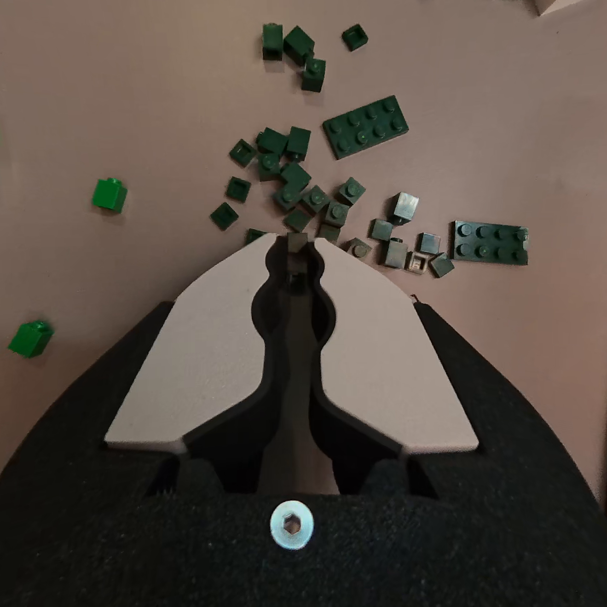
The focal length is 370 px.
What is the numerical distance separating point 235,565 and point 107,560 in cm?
1.6

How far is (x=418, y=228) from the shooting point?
5.97 inches

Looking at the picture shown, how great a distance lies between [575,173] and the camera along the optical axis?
15.7 centimetres

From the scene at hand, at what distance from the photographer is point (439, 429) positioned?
0.07 meters

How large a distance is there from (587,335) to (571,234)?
0.04 m

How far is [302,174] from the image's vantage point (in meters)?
0.14

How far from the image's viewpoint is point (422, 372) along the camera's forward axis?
79mm

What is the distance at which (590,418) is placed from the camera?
0.537ft

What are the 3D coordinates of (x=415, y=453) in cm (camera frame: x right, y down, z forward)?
(1.9, 2.4, 6.5)

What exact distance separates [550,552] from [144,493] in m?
0.06

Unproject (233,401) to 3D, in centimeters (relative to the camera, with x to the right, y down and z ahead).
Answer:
(-1.3, 1.8, 7.1)

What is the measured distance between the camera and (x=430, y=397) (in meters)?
0.07

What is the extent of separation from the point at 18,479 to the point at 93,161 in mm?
118

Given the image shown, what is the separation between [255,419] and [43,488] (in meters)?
0.03

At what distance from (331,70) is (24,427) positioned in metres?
0.18

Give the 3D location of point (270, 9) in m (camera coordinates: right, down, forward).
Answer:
(-0.014, -0.121, 0.140)

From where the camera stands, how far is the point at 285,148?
13.8 cm

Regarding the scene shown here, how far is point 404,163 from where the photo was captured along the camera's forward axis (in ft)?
0.49
